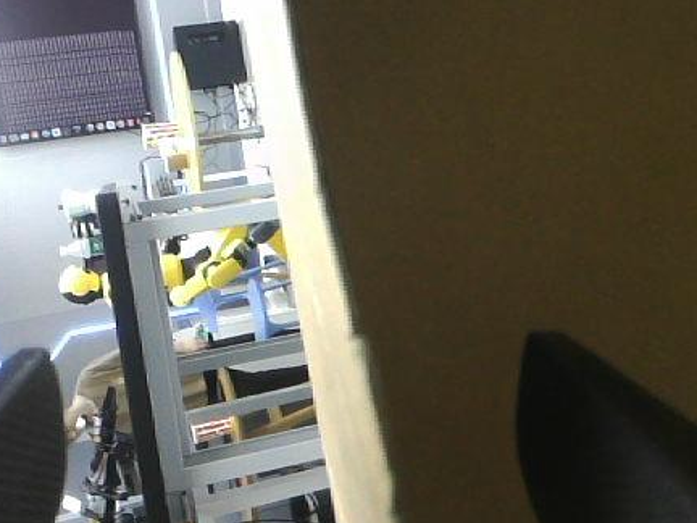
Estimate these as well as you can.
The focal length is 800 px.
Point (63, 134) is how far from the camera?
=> 444.6 centimetres
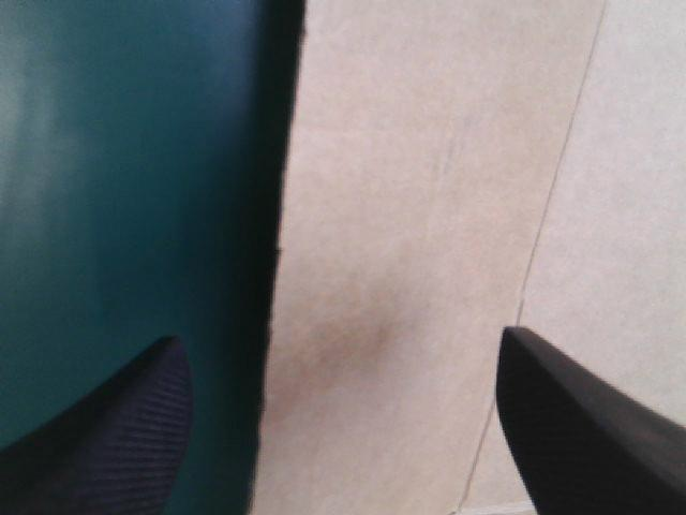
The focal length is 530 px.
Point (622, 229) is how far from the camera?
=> 18.6 centimetres
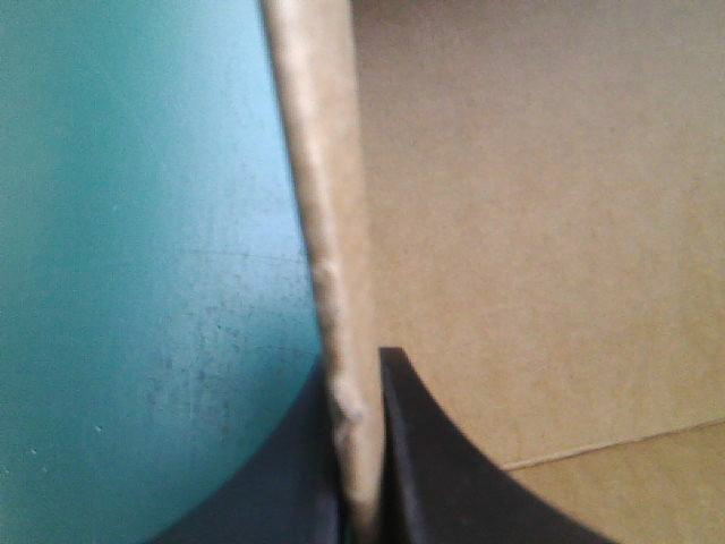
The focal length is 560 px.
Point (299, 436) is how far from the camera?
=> 8.3 centimetres
